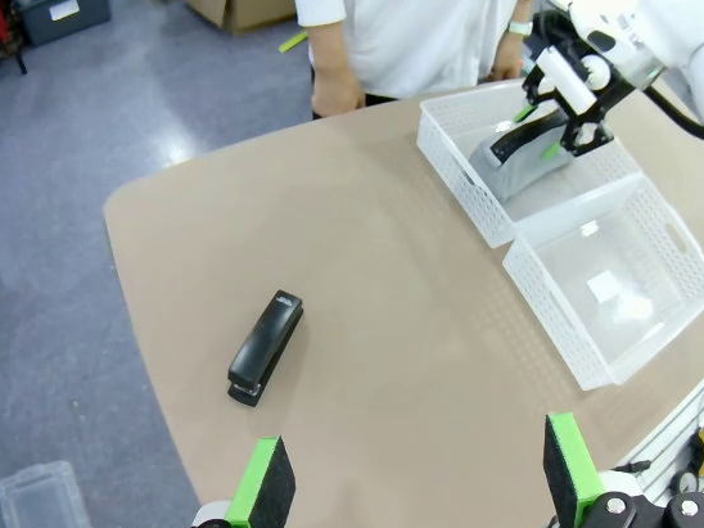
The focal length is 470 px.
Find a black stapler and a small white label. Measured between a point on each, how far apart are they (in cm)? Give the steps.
Black stapler: pixel (255, 364), depth ≈ 42.2 cm
Small white label: pixel (72, 10), depth ≈ 181.8 cm
Gap across the image ≈ 229.9 cm
Depth gap = 181.8 − 42.2 = 139.6 cm
Straight-line distance = √(gap across the image² + depth gap²) = √(229.9² + 139.6²) = 269.0 cm
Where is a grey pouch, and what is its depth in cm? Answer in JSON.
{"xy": [511, 159], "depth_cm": 57.3}
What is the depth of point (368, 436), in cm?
46.9
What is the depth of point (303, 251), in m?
0.543
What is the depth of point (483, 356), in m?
0.525
